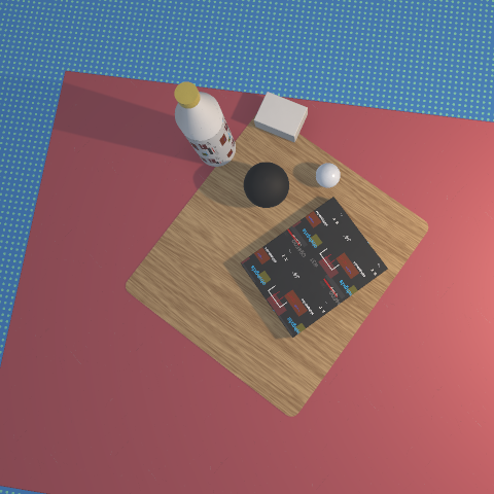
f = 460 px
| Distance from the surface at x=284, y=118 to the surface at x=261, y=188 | 138 millimeters |
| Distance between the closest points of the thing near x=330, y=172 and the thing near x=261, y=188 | 45 millimeters |
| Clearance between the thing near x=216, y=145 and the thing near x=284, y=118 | 43 millimeters |
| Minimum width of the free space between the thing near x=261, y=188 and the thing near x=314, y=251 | 40 millimeters |
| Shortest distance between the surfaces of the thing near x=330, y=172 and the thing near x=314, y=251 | 16 millimeters |
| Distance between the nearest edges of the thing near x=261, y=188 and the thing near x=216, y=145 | 47 millimeters |
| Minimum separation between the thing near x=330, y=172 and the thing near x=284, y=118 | 63 millimeters |
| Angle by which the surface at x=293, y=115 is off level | 0 degrees |
